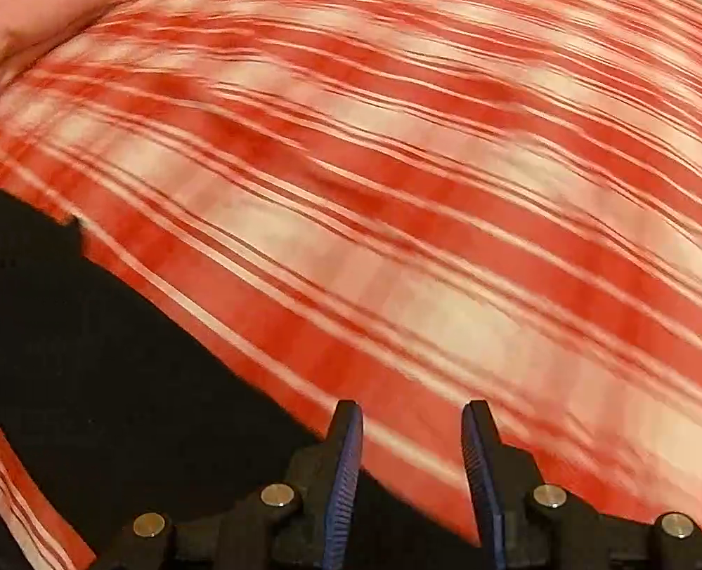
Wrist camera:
(1) how far away is pixel column 441, row 251 from the camera in this shot
Solution: 11.0in
(2) What's the distance to pixel column 124, row 15 from the camera position?
Solution: 24.3in
(3) Is pixel column 648, row 95 or pixel column 660, row 27 the nearer one?
Solution: pixel column 648, row 95
(4) How far off is pixel column 630, row 431 from whoever took this picture?
Solution: 7.7in
